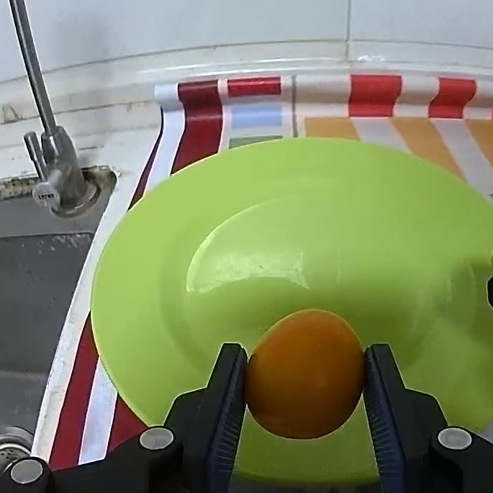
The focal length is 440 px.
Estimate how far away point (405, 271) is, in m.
0.227
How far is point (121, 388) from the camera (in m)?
0.160
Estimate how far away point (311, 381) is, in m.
0.105
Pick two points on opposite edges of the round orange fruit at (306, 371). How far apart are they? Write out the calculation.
Physical size ≈ 3.6 cm
Edges: (290, 439), (322, 309)
Apparent size = sqrt((322 - 290)^2 + (439 - 309)^2) = 134 px
